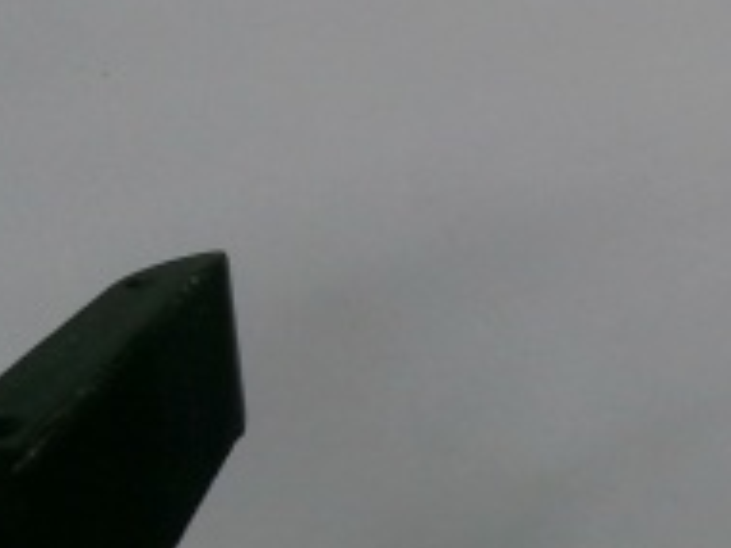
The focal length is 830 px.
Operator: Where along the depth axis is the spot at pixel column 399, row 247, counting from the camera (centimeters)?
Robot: 19.7
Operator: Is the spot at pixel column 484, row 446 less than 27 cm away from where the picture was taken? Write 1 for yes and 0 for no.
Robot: 1
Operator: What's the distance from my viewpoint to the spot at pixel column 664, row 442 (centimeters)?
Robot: 15.8
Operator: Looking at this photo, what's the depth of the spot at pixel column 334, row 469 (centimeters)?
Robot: 16.2
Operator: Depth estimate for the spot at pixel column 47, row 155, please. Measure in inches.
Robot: 8.9
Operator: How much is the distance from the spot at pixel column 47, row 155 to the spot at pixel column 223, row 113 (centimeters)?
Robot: 4.4
